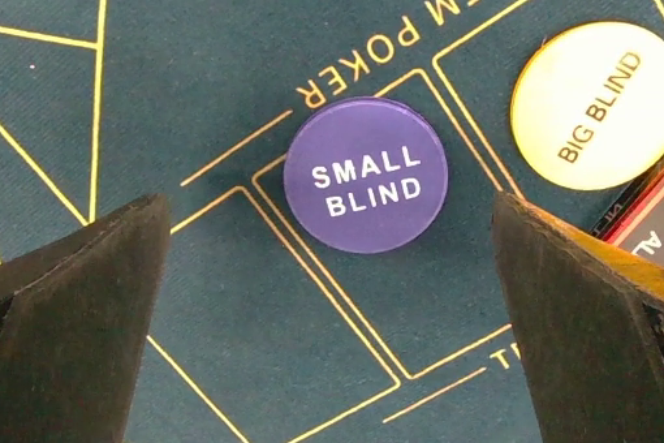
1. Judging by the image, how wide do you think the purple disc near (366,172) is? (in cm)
~4.7 cm
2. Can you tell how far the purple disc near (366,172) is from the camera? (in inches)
~6.4 in
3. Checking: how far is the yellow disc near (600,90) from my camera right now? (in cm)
~15.6 cm
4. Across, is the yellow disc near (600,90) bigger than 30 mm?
yes
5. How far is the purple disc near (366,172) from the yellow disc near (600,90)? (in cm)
~6.9 cm
